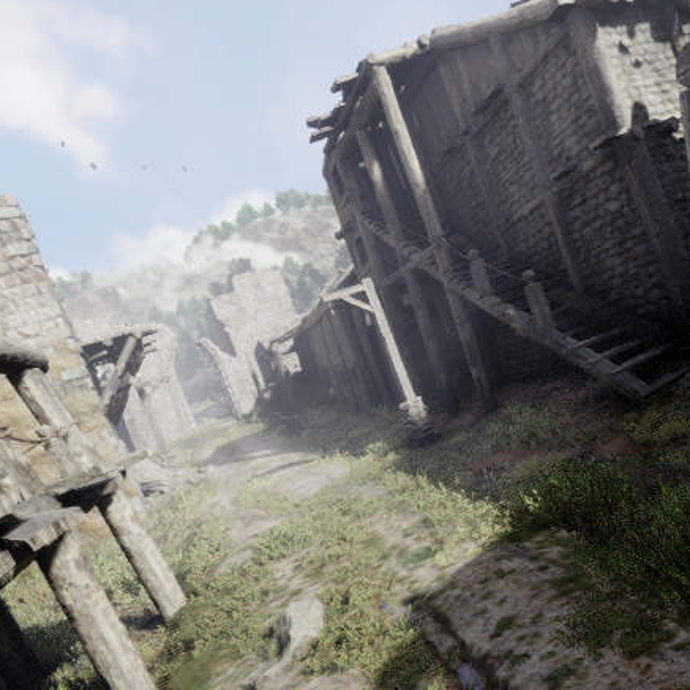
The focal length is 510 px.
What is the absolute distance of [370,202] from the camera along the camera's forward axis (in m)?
19.3

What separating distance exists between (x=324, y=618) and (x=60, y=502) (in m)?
3.32

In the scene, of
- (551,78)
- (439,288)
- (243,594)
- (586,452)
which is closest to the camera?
(243,594)

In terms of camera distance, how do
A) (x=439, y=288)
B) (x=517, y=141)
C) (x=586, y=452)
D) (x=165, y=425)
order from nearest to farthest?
(x=586, y=452) → (x=517, y=141) → (x=439, y=288) → (x=165, y=425)

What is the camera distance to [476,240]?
644 inches

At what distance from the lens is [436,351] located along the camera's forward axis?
16.6 metres

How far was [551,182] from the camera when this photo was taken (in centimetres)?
1255

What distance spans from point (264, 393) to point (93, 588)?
115ft

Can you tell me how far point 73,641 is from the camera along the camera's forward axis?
926 cm

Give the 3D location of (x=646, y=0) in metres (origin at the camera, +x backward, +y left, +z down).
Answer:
(-11.11, -6.73, -7.61)

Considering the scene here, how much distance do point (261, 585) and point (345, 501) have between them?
2.93 metres

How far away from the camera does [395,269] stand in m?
19.2

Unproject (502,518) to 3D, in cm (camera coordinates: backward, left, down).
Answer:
(-651, -216, 238)

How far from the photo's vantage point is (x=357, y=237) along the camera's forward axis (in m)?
20.2

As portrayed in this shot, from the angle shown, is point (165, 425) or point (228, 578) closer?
point (228, 578)

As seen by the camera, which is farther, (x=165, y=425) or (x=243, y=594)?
(x=165, y=425)

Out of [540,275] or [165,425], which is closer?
[540,275]

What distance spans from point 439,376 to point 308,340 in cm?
1686

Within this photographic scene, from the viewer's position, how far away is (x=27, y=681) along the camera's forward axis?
26.8 feet

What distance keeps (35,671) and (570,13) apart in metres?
15.7

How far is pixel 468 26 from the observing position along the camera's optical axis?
14005mm

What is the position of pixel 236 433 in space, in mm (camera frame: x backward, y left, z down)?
(-31584, 6470, 5505)

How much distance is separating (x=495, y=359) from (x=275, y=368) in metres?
20.0
